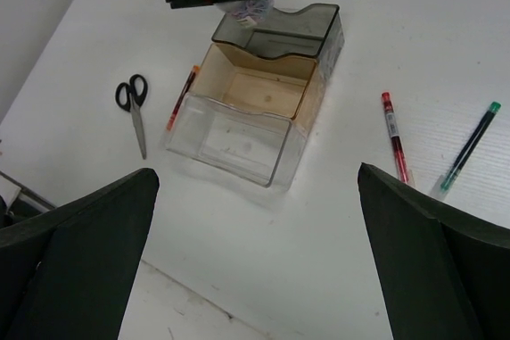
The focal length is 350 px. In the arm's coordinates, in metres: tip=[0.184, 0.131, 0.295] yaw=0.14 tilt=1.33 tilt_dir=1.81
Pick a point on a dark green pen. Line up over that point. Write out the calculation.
Dark green pen: pixel (468, 148)
Spot straight below the gripper: (360, 245)
Gap right in the picture ≈ 0.125 m
Gap up in the picture ≈ 0.091 m
Picture right, in the arm's axes = (cos(yaw), sin(yaw)) = (cos(0.14), sin(0.14)) = (0.990, 0.140)
Picture up, in the arm's axes = (-sin(yaw), cos(yaw)) = (-0.140, 0.990)
Move = gap right × picture right + gap up × picture up = 0.125 × (0.990, 0.140) + 0.091 × (-0.140, 0.990) = (0.111, 0.108) m
Target = tip + move = (0.184, 0.131) + (0.111, 0.108) = (0.295, 0.239) m
Length of the move = √(0.111² + 0.108²) = 0.155 m
Lined up already (within 0.02 m)? 0.155 ≥ 0.02, so no
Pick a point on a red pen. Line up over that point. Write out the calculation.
Red pen: pixel (389, 111)
Spot straight below the gripper: (360, 245)
Gap right in the picture ≈ 0.052 m
Gap up in the picture ≈ 0.146 m
Picture right, in the arm's axes = (cos(yaw), sin(yaw)) = (cos(0.14), sin(0.14)) = (0.990, 0.140)
Picture up, in the arm's axes = (-sin(yaw), cos(yaw)) = (-0.140, 0.990)
Move = gap right × picture right + gap up × picture up = 0.052 × (0.990, 0.140) + 0.146 × (-0.140, 0.990) = (0.031, 0.152) m
Target = tip + move = (0.184, 0.131) + (0.031, 0.152) = (0.215, 0.283) m
Length of the move = √(0.031² + 0.152²) = 0.155 m
Lined up already (within 0.02 m)? 0.155 ≥ 0.02, so no
